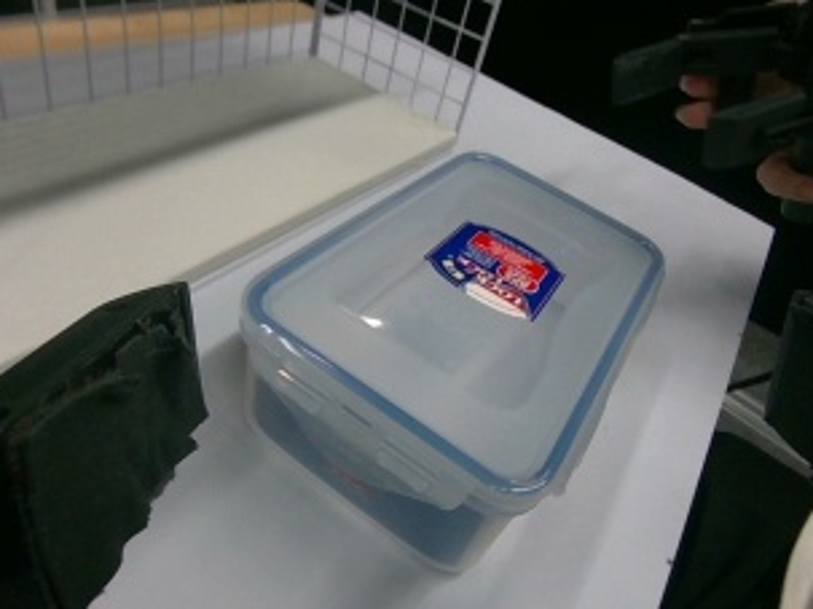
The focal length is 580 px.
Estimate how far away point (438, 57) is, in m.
0.63
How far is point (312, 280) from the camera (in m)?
0.21
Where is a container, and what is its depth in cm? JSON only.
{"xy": [438, 331], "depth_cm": 21.0}
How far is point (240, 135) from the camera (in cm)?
37.7
